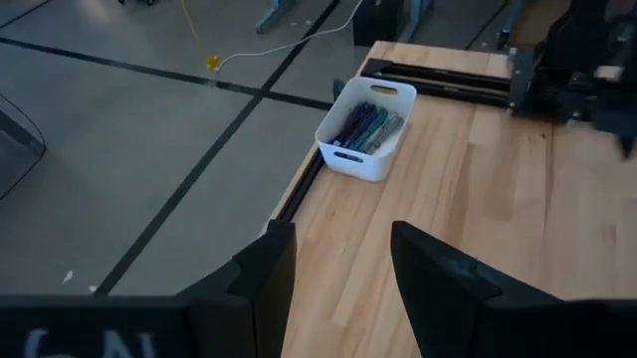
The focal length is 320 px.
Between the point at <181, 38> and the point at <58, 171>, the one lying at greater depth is the point at <181, 38>.
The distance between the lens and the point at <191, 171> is 1.9 m.
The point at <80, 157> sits 2.1 m from the camera.
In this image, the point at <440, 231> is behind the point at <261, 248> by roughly 0.4 m.
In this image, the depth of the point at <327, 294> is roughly 0.5 m.
